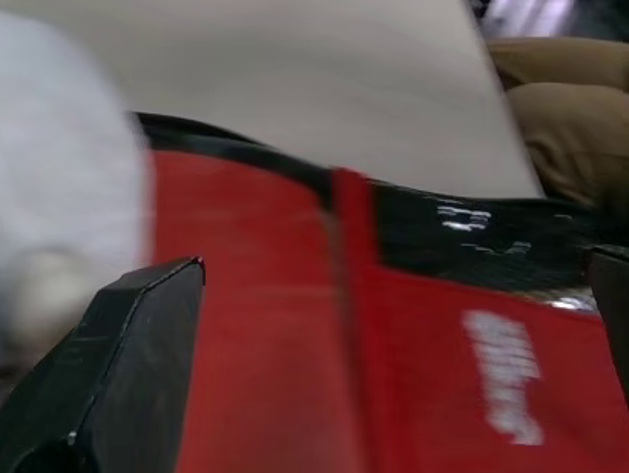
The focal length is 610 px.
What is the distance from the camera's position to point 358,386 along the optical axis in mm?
156

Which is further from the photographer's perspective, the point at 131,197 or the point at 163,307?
the point at 131,197

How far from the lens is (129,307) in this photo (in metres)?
0.075

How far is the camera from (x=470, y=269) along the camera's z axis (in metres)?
0.204

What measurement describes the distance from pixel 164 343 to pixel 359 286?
0.344 ft

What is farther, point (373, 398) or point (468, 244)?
point (468, 244)

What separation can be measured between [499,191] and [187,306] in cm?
17.5

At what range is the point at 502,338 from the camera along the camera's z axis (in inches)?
7.10

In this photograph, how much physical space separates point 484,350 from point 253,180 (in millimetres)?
92

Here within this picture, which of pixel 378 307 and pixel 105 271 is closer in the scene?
pixel 105 271

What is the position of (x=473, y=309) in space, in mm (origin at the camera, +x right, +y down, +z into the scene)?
(49, 22, 187)

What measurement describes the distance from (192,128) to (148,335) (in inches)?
5.96

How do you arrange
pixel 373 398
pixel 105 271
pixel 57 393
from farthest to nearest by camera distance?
pixel 373 398
pixel 105 271
pixel 57 393

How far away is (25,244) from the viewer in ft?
0.342

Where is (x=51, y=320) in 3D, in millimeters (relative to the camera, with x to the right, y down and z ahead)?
(-44, 14, 102)

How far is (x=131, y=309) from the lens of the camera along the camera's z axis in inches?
2.94

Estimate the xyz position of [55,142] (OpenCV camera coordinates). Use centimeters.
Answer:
(-4.9, -1.8, 11.5)

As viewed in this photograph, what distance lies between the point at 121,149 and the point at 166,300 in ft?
0.191

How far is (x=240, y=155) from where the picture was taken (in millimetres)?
214

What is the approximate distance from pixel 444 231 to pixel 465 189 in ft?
0.094

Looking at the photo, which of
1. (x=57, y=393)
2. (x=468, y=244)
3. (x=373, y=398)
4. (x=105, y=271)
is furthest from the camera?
(x=468, y=244)

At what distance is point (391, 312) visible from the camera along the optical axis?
0.177 meters

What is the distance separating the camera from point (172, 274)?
0.289 feet
